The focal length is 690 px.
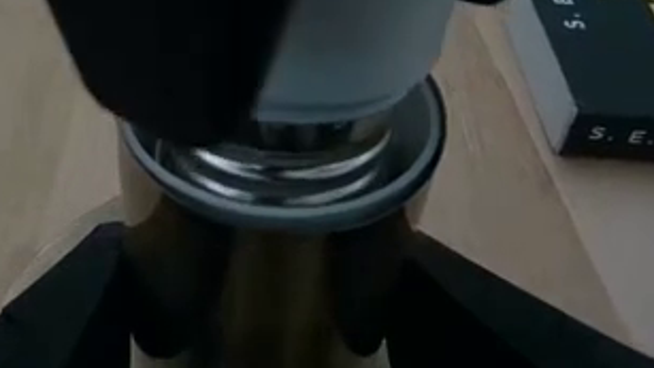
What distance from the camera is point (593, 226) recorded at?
19.5 cm

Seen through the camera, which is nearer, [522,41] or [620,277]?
[620,277]

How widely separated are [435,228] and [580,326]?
10.6 centimetres

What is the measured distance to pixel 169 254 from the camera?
80mm

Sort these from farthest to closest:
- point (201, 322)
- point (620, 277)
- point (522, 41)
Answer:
point (522, 41)
point (620, 277)
point (201, 322)

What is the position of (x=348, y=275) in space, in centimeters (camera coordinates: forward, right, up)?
(8.3, 0.2, -1.1)

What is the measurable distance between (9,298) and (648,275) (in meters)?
0.15

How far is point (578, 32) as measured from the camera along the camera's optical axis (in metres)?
0.23

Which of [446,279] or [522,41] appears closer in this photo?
[446,279]

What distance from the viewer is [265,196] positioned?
0.242ft

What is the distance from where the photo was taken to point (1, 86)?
0.657ft

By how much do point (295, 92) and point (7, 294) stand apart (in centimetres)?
11.4

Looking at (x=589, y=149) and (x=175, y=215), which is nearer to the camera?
(x=175, y=215)

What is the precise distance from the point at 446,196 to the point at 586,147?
44 millimetres

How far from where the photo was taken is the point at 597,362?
0.235 ft

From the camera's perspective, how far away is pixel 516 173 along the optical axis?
0.674 ft

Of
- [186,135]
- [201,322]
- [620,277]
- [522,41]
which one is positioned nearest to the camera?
[186,135]

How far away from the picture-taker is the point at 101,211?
0.560ft

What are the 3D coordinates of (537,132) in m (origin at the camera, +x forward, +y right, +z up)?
(0.220, 0.061, 0.016)

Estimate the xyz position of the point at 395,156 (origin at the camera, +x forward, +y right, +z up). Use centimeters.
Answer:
(8.0, 0.7, 0.3)

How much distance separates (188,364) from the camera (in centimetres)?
9.2

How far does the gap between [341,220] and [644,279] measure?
0.13 m

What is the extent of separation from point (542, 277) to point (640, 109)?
2.29 inches
